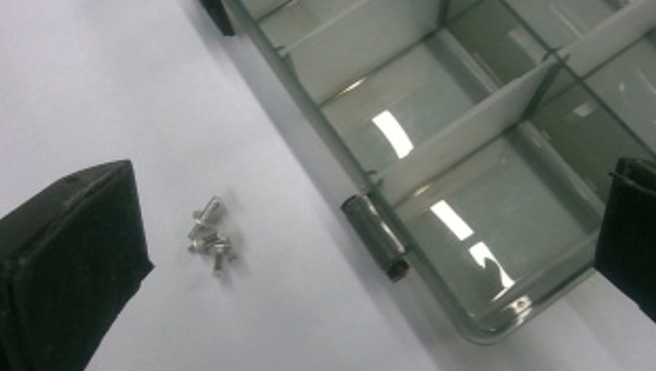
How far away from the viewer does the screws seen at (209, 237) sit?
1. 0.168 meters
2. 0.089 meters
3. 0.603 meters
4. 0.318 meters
1.
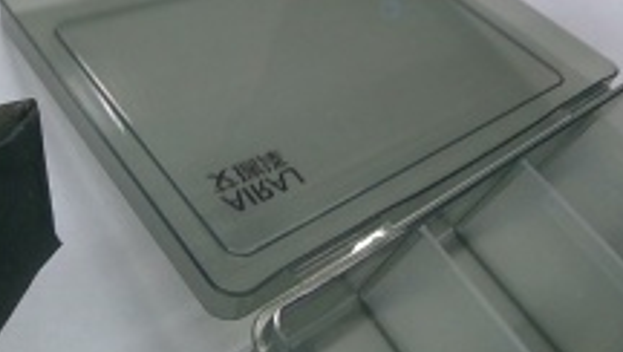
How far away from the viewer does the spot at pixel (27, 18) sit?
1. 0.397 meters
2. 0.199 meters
2.
